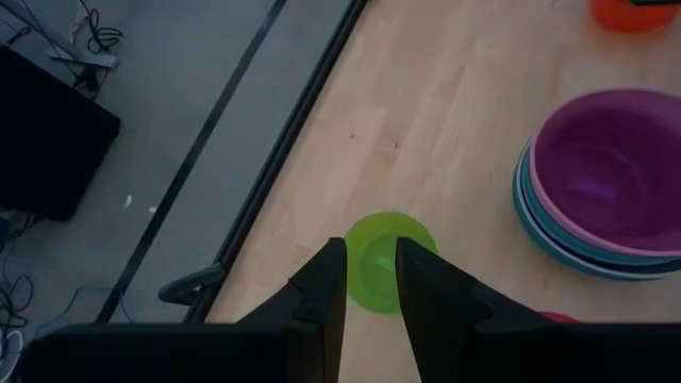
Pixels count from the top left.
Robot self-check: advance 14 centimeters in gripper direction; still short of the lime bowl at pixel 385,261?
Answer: yes
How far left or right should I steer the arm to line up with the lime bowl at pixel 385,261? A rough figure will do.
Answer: right 4 centimeters
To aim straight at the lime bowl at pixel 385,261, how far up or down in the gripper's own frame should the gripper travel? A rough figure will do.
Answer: down 18 centimeters
